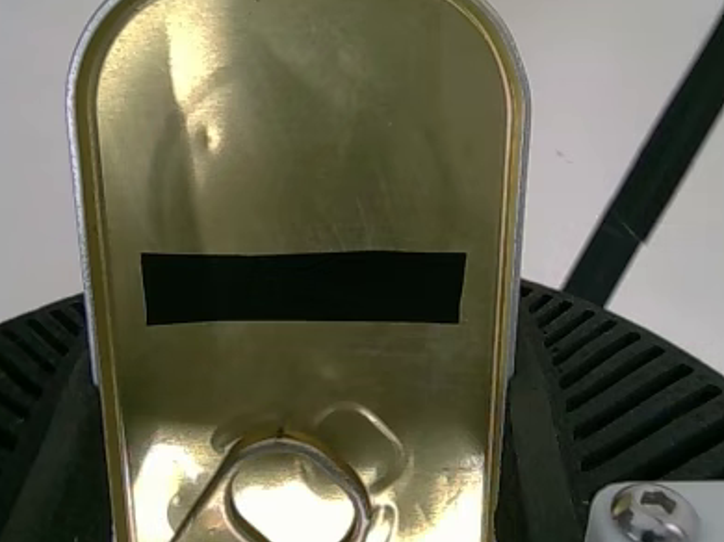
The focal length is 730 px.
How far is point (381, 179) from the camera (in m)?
0.088
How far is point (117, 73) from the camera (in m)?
0.085
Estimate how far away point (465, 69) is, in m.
0.085
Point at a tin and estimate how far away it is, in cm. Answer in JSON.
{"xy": [297, 130], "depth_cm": 8.7}
